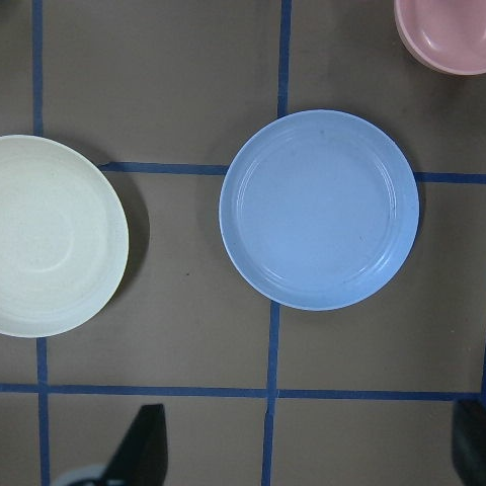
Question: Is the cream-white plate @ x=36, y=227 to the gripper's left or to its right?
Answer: Pretty sure it's left.

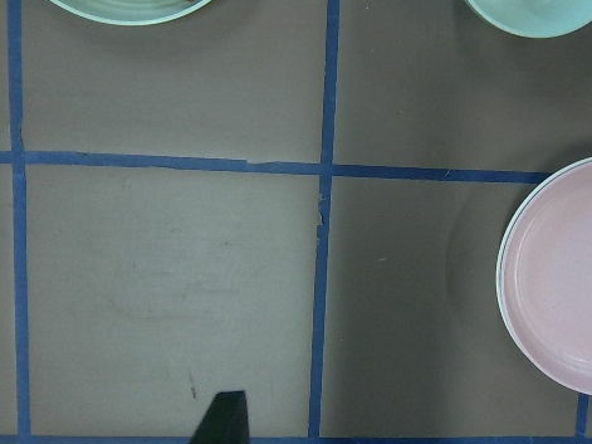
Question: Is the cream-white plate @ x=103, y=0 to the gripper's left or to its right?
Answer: Pretty sure it's left.

